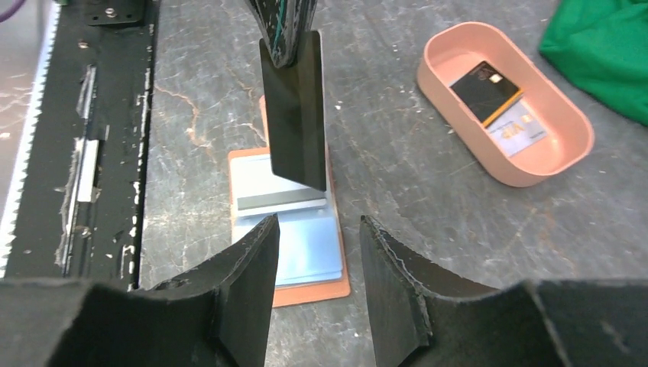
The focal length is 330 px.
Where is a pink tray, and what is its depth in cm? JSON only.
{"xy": [471, 42], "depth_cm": 38.8}
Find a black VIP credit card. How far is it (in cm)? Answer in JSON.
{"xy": [293, 89], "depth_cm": 18.4}
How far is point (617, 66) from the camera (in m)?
0.353
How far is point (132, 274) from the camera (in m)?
0.305
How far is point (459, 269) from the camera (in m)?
0.313
